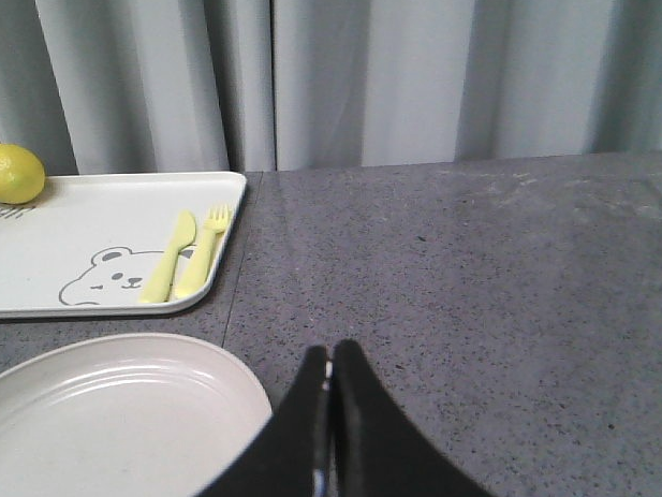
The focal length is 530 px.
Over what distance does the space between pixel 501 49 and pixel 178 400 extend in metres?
0.54

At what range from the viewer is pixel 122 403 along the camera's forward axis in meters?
0.34

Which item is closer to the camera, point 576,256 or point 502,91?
point 576,256

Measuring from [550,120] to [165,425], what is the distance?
1.911 ft

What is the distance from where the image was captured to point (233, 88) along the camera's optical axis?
0.64 meters

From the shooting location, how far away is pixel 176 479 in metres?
0.29

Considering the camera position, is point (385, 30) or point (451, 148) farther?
point (451, 148)

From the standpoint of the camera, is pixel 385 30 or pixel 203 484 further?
pixel 385 30

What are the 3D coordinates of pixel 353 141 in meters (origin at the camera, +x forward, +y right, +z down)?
(0.686, 0.029, -0.140)

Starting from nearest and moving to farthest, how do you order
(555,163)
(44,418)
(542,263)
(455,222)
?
(44,418) → (542,263) → (455,222) → (555,163)

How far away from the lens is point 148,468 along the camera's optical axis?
0.30 metres

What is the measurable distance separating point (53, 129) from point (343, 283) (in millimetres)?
467

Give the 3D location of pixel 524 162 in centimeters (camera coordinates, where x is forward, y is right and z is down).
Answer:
(66.4, 24.2, -10.8)

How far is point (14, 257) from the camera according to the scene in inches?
19.66

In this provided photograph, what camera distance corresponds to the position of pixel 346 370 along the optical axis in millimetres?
98

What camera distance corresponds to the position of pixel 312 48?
608 mm

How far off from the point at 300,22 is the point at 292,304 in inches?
13.25

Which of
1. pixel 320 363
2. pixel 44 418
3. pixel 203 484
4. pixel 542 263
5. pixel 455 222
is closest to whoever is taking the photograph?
pixel 320 363

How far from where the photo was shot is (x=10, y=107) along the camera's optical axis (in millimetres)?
645

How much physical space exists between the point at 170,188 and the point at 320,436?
1.914 feet

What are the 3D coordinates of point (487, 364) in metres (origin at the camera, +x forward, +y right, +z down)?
(0.359, 0.105, 0.078)

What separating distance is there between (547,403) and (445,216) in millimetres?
255

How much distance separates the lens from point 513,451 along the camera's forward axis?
0.984ft
